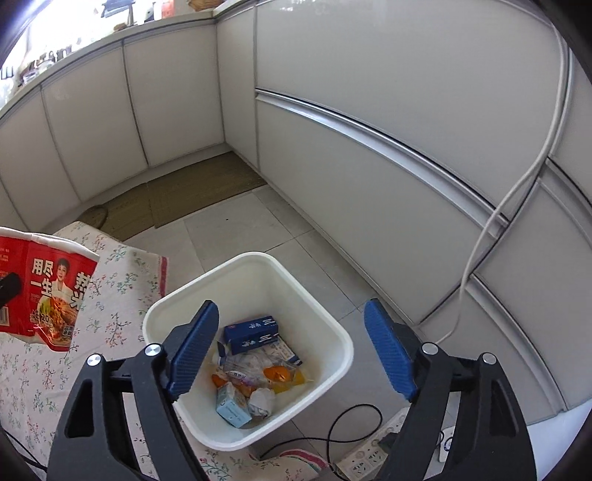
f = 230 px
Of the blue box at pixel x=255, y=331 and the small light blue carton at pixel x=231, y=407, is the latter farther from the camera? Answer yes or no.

No.

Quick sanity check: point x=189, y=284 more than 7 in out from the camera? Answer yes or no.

Yes.

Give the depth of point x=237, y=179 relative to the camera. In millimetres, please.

I'd estimate 949 mm.

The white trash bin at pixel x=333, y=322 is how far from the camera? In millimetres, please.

272 mm.

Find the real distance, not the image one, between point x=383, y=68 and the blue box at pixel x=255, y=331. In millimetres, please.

That's roughly 521 mm.

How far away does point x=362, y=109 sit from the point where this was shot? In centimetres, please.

Estimated at 33.7 cm.

